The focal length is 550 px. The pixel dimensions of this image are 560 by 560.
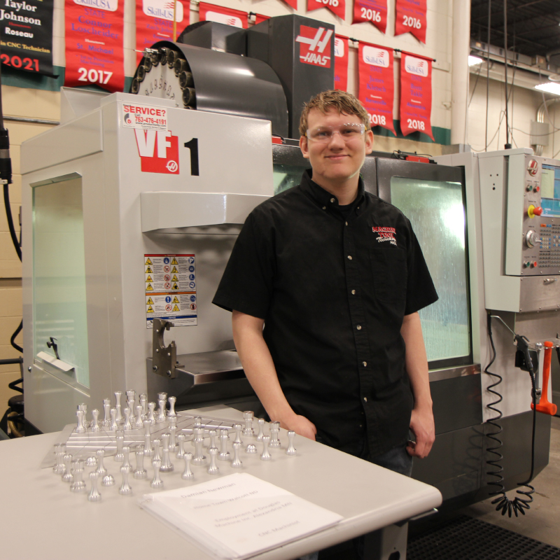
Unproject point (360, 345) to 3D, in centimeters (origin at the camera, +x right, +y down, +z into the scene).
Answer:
(20, 16, 134)

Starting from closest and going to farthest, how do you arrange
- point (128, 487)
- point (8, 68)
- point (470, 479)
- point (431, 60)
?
point (128, 487), point (470, 479), point (8, 68), point (431, 60)

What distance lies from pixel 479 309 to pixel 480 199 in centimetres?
50

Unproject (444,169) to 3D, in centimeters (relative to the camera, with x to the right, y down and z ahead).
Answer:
(74, -50, 247)

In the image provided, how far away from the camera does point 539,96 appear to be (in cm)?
848

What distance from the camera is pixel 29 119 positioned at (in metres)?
2.97

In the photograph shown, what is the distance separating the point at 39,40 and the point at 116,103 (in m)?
2.02

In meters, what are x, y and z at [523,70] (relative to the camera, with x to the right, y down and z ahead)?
(3.44, -2.96, 7.76)

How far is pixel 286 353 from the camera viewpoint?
1.36 meters

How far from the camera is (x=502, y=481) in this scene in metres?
2.55

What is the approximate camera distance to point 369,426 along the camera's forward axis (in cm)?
134

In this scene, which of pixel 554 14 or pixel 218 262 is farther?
pixel 554 14

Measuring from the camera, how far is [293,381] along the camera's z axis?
1.35 m

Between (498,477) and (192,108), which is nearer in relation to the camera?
(192,108)

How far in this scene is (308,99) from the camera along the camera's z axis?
81.5 inches

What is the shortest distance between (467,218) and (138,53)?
2246 millimetres

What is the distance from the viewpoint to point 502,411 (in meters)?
2.57

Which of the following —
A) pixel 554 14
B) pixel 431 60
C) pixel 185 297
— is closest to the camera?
pixel 185 297

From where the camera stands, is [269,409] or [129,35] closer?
[269,409]

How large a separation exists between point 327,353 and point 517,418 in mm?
1713

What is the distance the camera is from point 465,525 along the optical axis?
263 centimetres

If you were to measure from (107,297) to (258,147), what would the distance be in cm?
61

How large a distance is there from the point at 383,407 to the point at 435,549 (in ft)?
4.61
